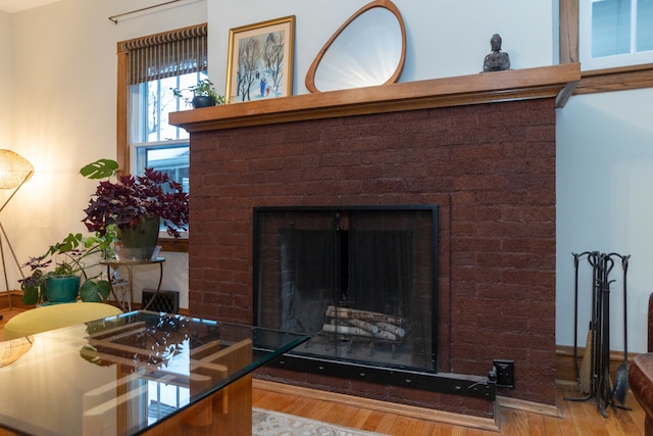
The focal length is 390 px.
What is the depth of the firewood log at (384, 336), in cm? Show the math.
Endpoints: (375, 334), (397, 339)
Physical size: about 10.9 cm
Apparent size = sqrt((397 - 375)^2 + (339 - 334)^2) = 23 px
Depth = focal length * physical size / apparent size = 390 * 10.9 / 23 = 184.8 cm
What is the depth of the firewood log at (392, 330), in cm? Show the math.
Endpoints: (377, 322), (405, 335)
Physical size: about 15.2 cm
Apparent size = sqrt((405 - 377)^2 + (335 - 322)^2) = 31 px
Depth = focal length * physical size / apparent size = 390 * 15.2 / 31 = 191.2 cm
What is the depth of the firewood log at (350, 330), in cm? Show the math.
Endpoints: (322, 328), (371, 333)
Physical size: about 25.9 cm
Apparent size = sqrt((371 - 322)^2 + (333 - 328)^2) = 49 px
Depth = focal length * physical size / apparent size = 390 * 25.9 / 49 = 206.1 cm
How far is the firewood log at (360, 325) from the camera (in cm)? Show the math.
Endpoints: (347, 319), (378, 331)
Physical size: about 17.1 cm
Apparent size = sqrt((378 - 347)^2 + (331 - 319)^2) = 33 px
Depth = focal length * physical size / apparent size = 390 * 17.1 / 33 = 202.1 cm
